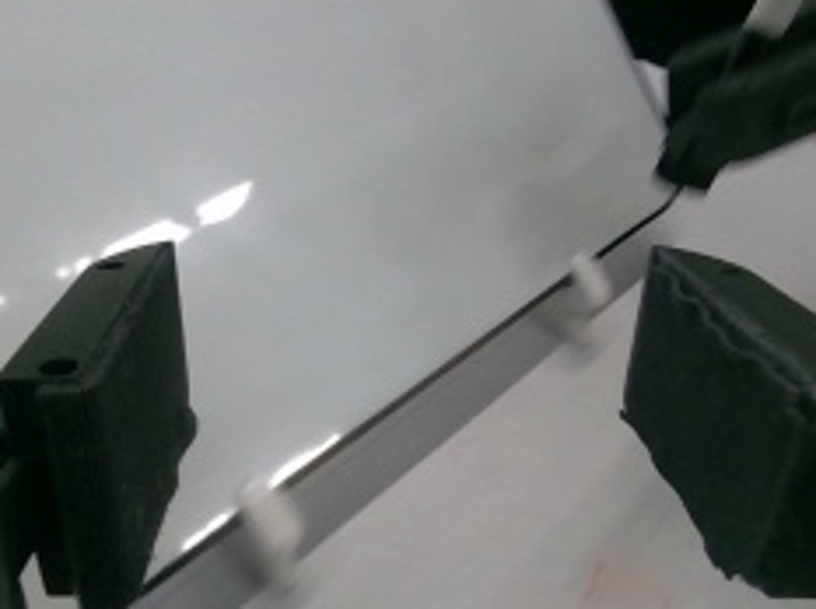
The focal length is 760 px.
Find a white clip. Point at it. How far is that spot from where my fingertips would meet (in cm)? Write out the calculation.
Where the fingertips would meet: at (398, 338), depth ~ 10.8 cm
White clip: at (267, 512), depth ~ 21.0 cm
Ahead = object depth - fingertip depth = 21.0 - 10.8 = 10.2 cm
Right of the fingertips ~ -3.1 cm
Down from the fingertips ~ 4.3 cm
Total distance = sqrt(ahead**2 + right**2 + down**2) = sqrt(10.2**2 + (-3.1)**2 + 4.3**2) = 11.5 cm
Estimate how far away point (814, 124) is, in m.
0.20
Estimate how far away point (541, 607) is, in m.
0.23
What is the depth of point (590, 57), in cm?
34.0
